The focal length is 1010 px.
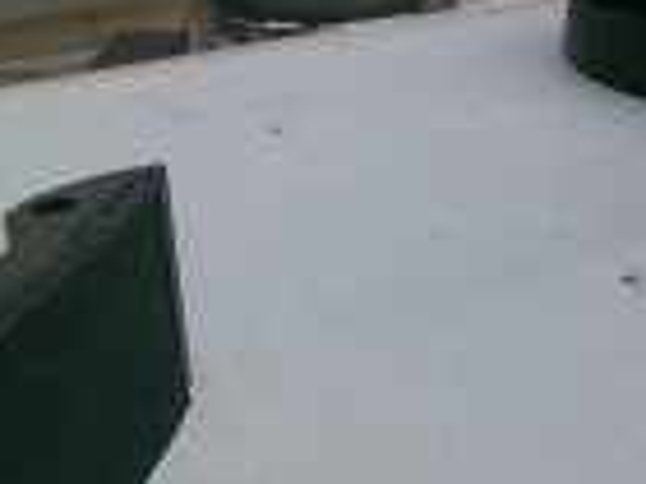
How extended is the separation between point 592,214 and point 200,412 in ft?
0.446

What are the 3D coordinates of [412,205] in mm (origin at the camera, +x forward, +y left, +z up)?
(309, -28, 11)

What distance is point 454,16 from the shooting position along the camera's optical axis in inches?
19.55

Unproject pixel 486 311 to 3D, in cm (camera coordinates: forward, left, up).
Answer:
(25.3, -4.2, -1.8)

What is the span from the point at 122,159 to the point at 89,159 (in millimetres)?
11

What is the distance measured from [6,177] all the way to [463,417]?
0.191 meters

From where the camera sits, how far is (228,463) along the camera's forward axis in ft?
0.692

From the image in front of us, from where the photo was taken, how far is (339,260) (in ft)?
0.927

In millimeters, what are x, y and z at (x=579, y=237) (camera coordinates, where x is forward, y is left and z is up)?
(284, -74, 1)

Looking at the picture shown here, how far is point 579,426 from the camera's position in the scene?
21.0 centimetres

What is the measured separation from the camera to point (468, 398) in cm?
22.2

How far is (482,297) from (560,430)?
0.186 feet

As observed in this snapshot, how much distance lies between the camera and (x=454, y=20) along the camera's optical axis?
0.491 m

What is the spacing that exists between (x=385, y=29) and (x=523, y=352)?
275 mm

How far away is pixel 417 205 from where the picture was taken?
309 mm

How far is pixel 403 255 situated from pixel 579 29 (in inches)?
6.93

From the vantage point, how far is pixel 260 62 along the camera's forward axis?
442 mm

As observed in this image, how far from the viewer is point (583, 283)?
0.261 metres
